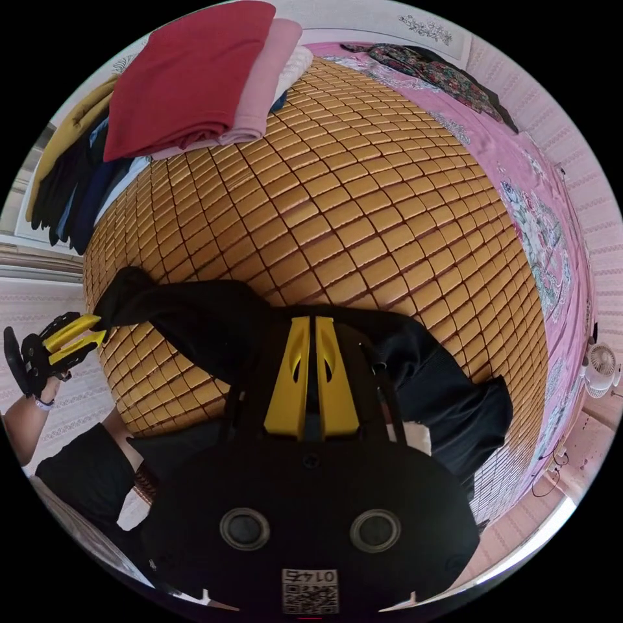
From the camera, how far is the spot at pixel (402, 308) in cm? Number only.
17.5

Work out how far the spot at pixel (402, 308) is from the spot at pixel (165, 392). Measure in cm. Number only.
31.9

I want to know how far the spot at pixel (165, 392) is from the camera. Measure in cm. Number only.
19.1

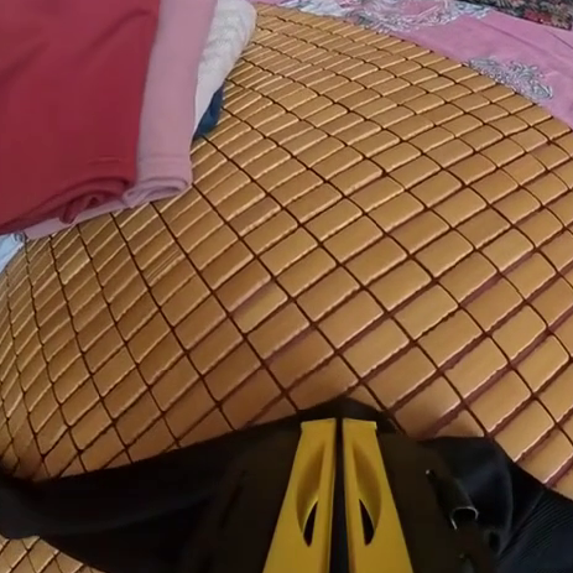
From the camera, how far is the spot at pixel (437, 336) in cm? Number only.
19.3

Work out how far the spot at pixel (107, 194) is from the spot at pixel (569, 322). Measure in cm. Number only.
34.4

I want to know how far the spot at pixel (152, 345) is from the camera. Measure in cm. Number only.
24.6

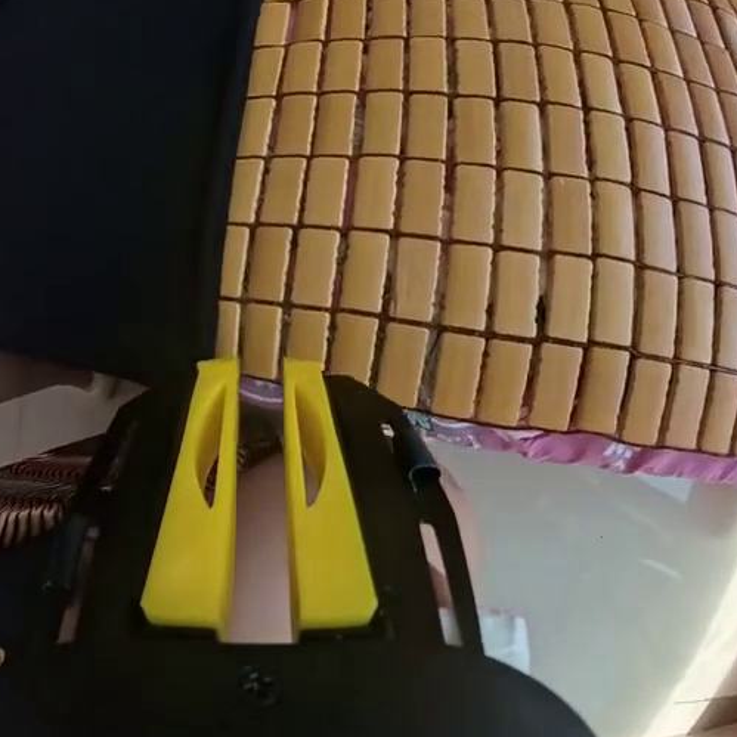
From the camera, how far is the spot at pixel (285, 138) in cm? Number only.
19.2

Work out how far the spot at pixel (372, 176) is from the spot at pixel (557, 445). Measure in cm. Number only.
15.1

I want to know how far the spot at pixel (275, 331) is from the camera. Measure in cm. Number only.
19.3

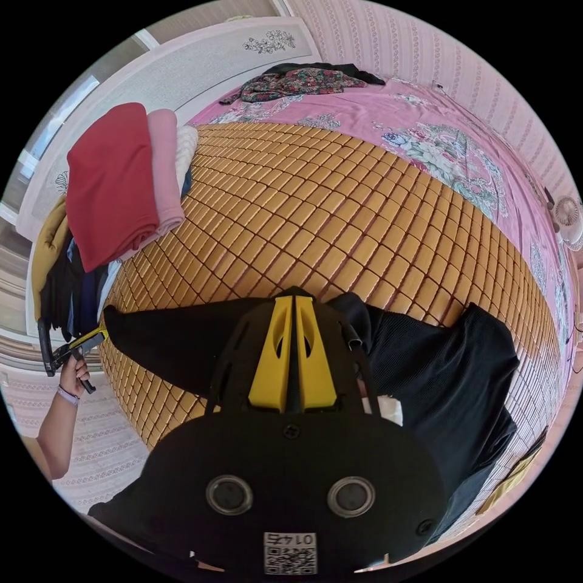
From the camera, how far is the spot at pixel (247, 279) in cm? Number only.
21.0

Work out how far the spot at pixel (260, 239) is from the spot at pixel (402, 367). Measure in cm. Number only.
23.2

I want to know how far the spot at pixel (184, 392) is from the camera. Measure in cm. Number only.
20.4

